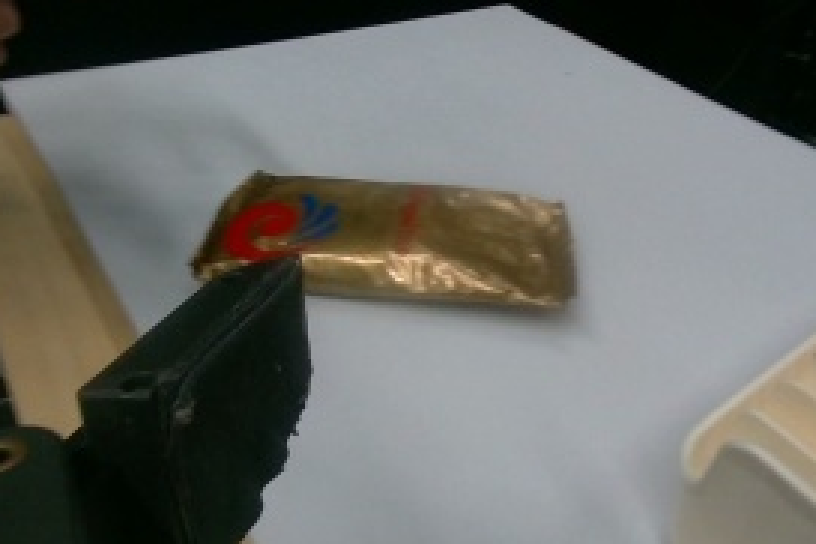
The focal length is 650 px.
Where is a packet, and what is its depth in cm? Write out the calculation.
Location: (396, 243)
Edge pixels: (209, 229), (573, 253)
Span in pixels = √((573 - 209)² + (253 - 229)²) = 365 px
Physical span ≈ 19.7 cm
Distance from the camera = focal length · physical span / span in pixels = 650 · 19.7 / 365 = 35.1 cm
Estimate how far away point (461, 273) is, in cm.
33.3
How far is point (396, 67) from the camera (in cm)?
58.4
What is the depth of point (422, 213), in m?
0.362
